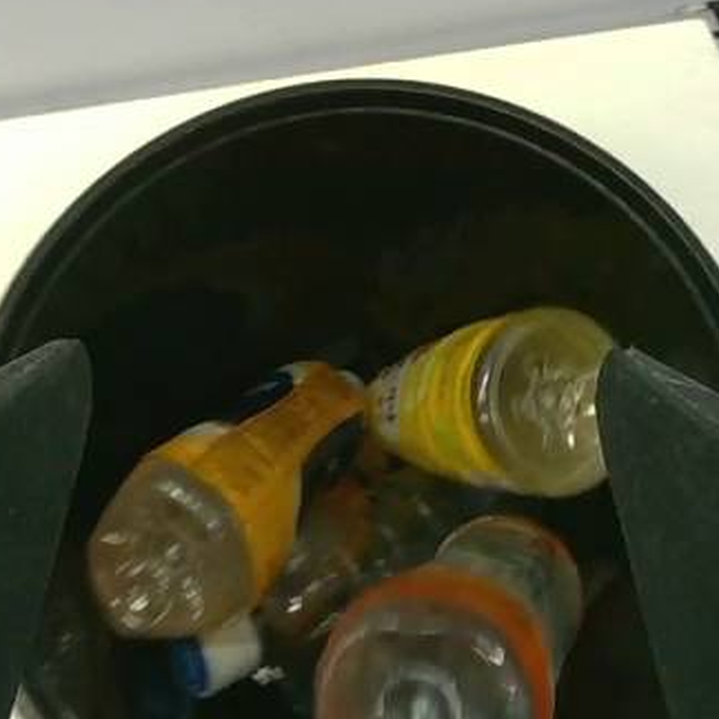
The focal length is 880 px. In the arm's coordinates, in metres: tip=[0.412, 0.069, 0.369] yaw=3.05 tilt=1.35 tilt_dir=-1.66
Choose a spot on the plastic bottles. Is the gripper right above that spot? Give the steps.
Plastic bottles: pixel (365, 544)
Where the gripper would land: (361, 569)
Offset right in the picture ≈ 0.002 m
Offset up in the picture ≈ 0.011 m
Picture right, in the arm's axes = (cos(yaw), sin(yaw)) = (cos(3.05), sin(3.05)) = (-0.996, 0.091)
Picture up, in the arm's axes = (-sin(yaw), cos(yaw)) = (-0.091, -0.996)
Move = offset right · picture right + offset up · picture up = 0.002 · (-0.996, 0.091) + 0.011 · (-0.091, -0.996) = (-0.003, -0.011) m
New position = tip + move = (0.412, 0.069) + (-0.003, -0.011) = (0.409, 0.058) m
Length of the move = √((-0.003)² + (-0.011)²) = 0.011 m
Lined up (within 0.02 m)? 0.011 < 0.02, so yes
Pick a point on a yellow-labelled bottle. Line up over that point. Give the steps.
Yellow-labelled bottle: pixel (509, 400)
Where the gripper would land: (361, 569)
Offset right in the picture ≈ 0.054 m
Offset up in the picture ≈ 0.044 m
Picture right, in the arm's axes = (cos(yaw), sin(yaw)) = (cos(3.05), sin(3.05)) = (-0.996, 0.091)
Picture up, in the arm's axes = (-sin(yaw), cos(yaw)) = (-0.091, -0.996)
Move = offset right · picture right + offset up · picture up = 0.054 · (-0.996, 0.091) + 0.044 · (-0.091, -0.996) = (-0.058, -0.039) m
New position = tip + move = (0.412, 0.069) + (-0.058, -0.039) = (0.354, 0.030) m
Length of the move = √((-0.058)² + (-0.039)²) = 0.070 m
Lined up before the move (within 0.02 m)? 0.070 ≥ 0.02, so no
